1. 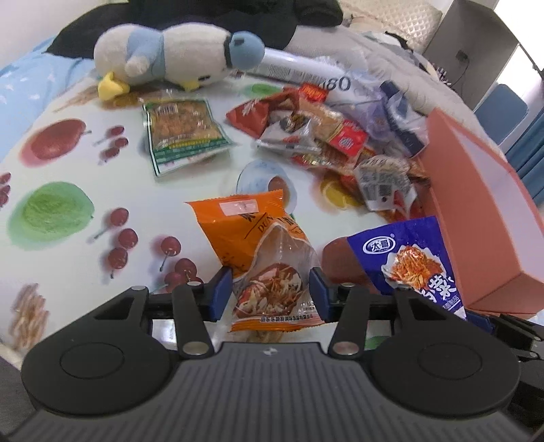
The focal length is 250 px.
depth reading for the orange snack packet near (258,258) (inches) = 6
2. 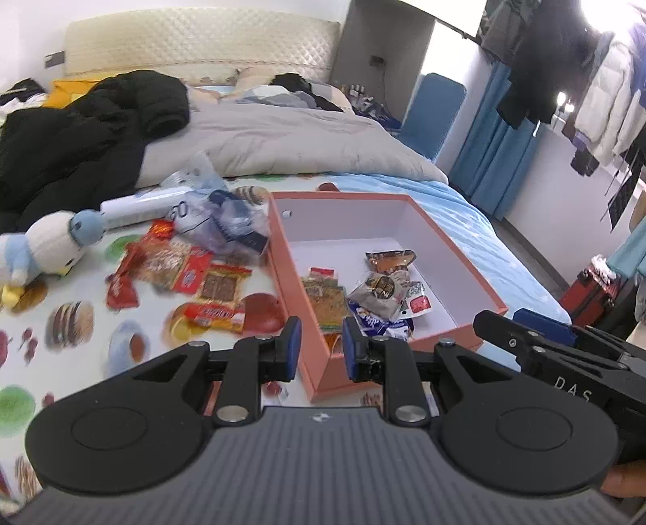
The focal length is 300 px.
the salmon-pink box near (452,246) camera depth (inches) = 20
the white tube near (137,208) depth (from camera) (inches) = 21
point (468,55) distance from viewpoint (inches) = 64
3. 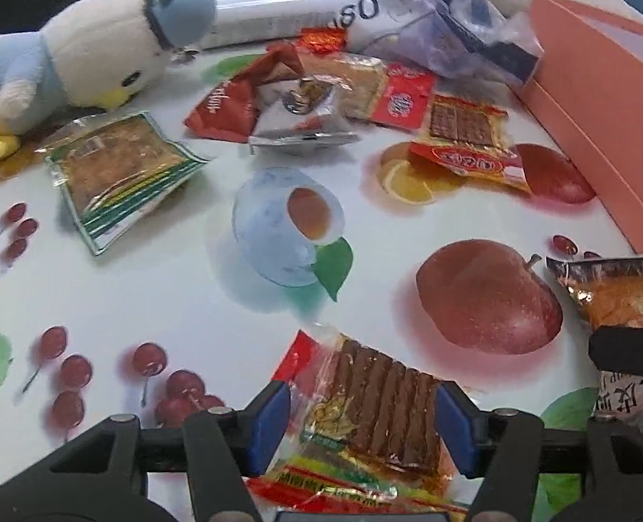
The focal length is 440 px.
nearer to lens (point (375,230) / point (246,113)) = point (375,230)
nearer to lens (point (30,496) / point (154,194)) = point (30,496)
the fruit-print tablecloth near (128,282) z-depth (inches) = 9
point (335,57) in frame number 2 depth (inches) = 70
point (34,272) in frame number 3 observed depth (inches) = 9
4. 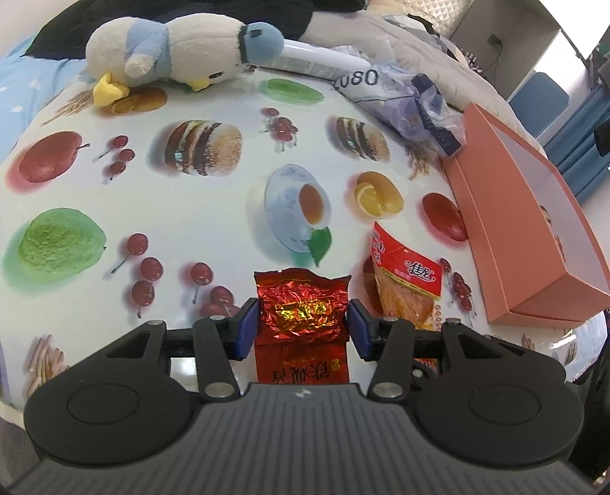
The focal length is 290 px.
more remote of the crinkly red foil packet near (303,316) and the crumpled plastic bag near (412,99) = crumpled plastic bag
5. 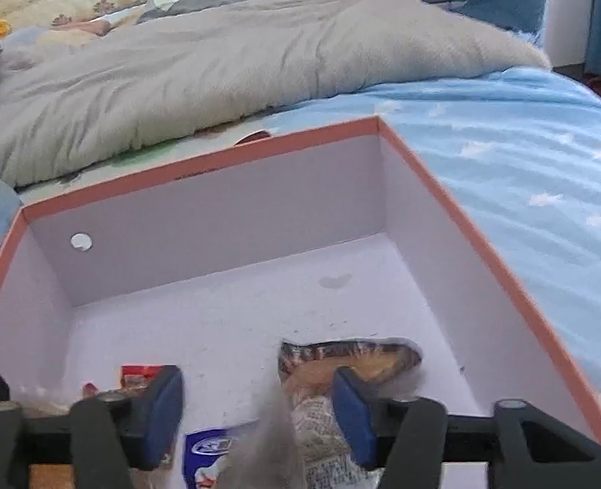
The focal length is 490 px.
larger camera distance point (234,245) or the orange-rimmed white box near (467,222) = point (234,245)
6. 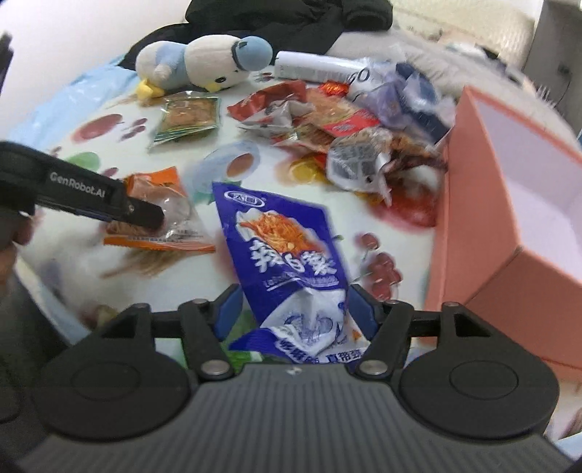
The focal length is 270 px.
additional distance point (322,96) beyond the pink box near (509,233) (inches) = 12
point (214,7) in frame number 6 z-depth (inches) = 19
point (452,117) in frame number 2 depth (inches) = 60
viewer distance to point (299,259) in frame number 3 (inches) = 10
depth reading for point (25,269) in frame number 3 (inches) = 9
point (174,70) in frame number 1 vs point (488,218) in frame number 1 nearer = point (488,218) in frame number 1
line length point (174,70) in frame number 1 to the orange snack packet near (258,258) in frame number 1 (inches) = 12
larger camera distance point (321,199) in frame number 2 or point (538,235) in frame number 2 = point (538,235) in frame number 2
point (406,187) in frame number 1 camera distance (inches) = 11
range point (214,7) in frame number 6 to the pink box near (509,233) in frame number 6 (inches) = 29
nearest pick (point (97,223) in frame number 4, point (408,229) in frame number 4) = point (97,223) in frame number 4
